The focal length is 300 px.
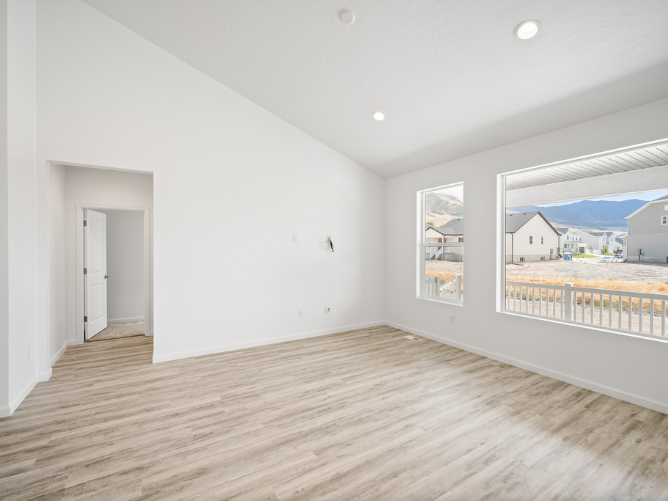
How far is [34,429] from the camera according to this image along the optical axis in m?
2.29

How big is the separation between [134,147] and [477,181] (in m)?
4.37

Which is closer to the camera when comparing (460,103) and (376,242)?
(460,103)

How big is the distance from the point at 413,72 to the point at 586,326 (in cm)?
311

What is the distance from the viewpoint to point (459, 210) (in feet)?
14.7

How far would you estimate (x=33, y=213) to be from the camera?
302cm

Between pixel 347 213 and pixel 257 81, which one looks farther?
pixel 347 213

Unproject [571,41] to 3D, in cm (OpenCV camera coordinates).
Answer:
(180, -158, 231)

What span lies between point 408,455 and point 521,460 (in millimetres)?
731

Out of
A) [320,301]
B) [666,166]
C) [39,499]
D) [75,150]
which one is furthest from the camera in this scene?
[320,301]

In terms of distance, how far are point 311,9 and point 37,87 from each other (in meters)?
2.99

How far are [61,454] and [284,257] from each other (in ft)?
10.2

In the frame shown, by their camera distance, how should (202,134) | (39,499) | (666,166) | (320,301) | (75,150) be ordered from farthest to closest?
1. (320,301)
2. (202,134)
3. (75,150)
4. (666,166)
5. (39,499)

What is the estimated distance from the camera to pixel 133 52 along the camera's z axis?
11.8 feet

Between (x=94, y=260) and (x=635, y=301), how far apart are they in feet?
23.0

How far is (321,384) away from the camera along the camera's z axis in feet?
10.3

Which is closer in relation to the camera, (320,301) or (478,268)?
(478,268)

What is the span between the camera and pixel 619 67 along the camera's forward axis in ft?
7.96

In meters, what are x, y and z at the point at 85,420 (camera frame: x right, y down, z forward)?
(-2.03, 1.39, 2.43)

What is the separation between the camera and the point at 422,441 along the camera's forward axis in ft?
7.14

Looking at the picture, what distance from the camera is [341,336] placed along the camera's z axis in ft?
16.1

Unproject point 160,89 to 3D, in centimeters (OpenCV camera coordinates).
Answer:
(-218, -203, 375)

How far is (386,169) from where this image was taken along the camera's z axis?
5260 mm
